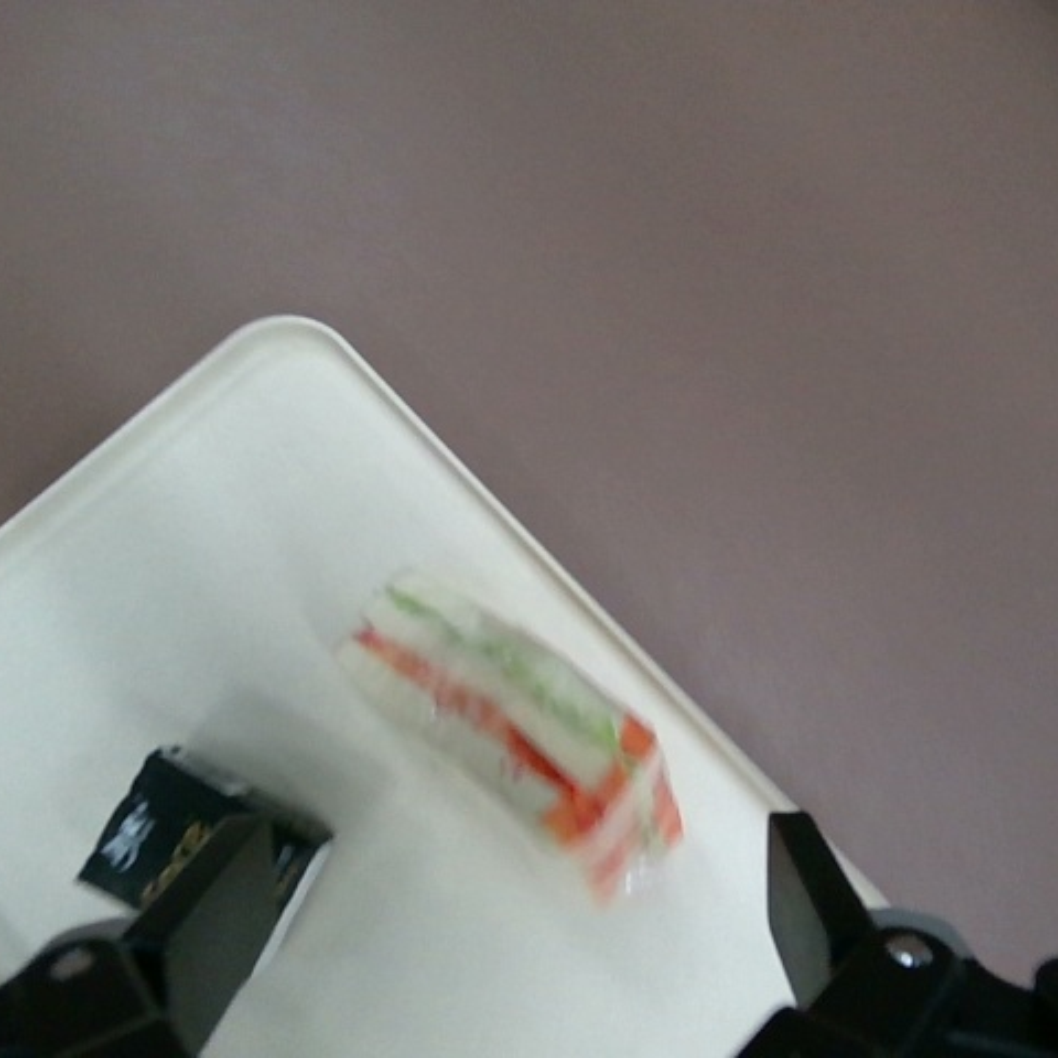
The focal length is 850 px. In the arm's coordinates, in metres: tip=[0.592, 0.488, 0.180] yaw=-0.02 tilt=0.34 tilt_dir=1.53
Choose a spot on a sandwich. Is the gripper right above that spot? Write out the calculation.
Sandwich: at (516, 735)
Spot straight below the gripper: (547, 782)
Gap right in the image ≈ -0.009 m
Gap up in the image ≈ 0.014 m
Image right, in the arm's axes = (cos(yaw), sin(yaw)) = (cos(-0.02), sin(-0.02)) = (1.000, -0.020)
Image up, in the arm's axes = (-sin(yaw), cos(yaw)) = (0.020, 1.000)
Move = gap right · image right + gap up · image up = -0.009 · (1.000, -0.020) + 0.014 · (0.020, 1.000) = (-0.009, 0.014) m
Goal = tip + move = (0.592, 0.488) + (-0.009, 0.014) = (0.583, 0.502) m
Distance to move = √((-0.009)² + 0.014²) = 0.017 m
Lined up (within 0.02 m)? 0.017 < 0.02, so yes
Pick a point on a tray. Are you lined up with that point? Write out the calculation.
Tray: at (131, 620)
Spot straight below the gripper: (547, 782)
Gap right in the image ≈ -0.174 m
Gap up in the image ≈ 0.059 m
Image right, in the arm's axes = (cos(yaw), sin(yaw)) = (cos(-0.02), sin(-0.02)) = (1.000, -0.020)
Image up, in the arm's axes = (-sin(yaw), cos(yaw)) = (0.020, 1.000)
Move = gap right · image right + gap up · image up = -0.174 · (1.000, -0.020) + 0.059 · (0.020, 1.000) = (-0.173, 0.062) m
Goal = tip + move = (0.592, 0.488) + (-0.173, 0.062) = (0.419, 0.550) m
Distance to move = √((-0.173)² + 0.062²) = 0.184 m
Lined up (within 0.02 m)? 0.184 ≥ 0.02, so no
